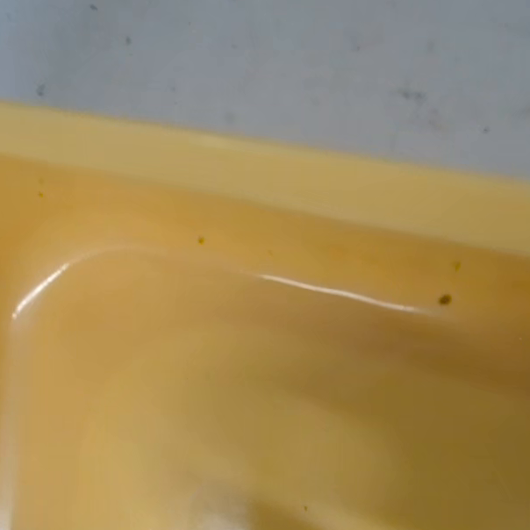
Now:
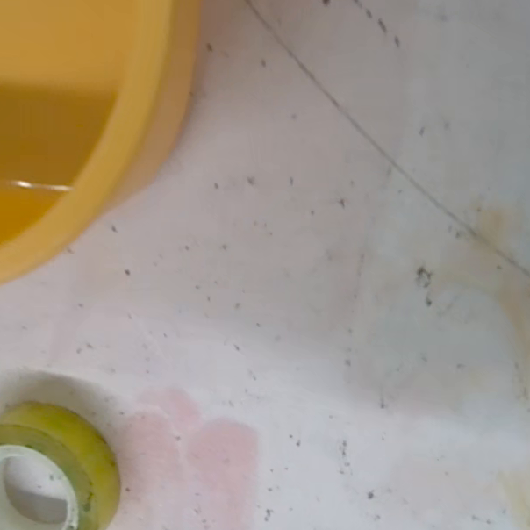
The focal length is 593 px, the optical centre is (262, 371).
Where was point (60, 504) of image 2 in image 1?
out of view
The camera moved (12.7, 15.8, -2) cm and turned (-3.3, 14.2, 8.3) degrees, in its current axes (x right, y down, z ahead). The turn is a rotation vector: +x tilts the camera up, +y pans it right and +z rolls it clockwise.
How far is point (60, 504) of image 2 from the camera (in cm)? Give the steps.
Match in image 1: out of view, so can't triangulate
Estimated depth ~ 19.1 cm
